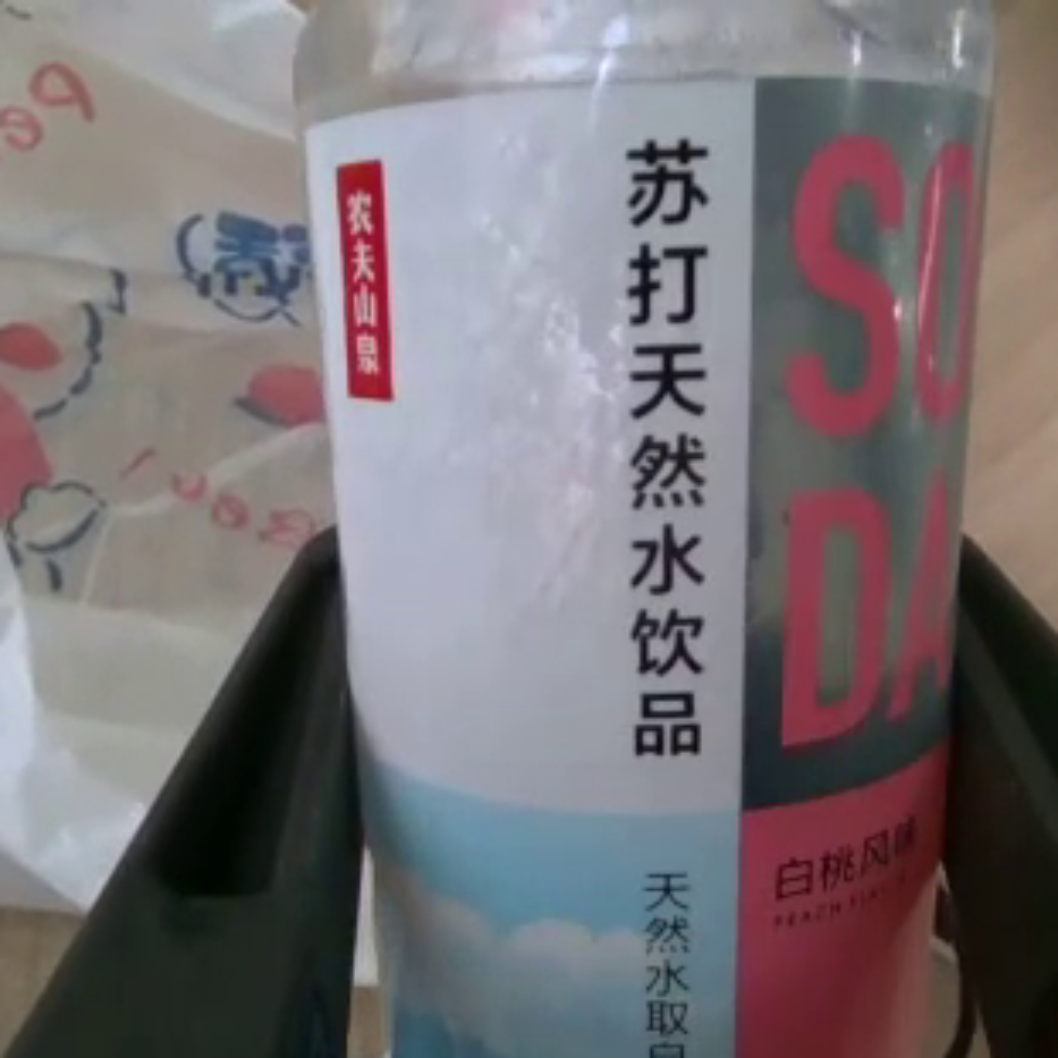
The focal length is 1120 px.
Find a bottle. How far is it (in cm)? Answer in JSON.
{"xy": [648, 188], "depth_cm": 7.0}
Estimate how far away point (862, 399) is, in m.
0.077
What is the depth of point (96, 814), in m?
0.187
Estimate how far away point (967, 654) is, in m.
0.098
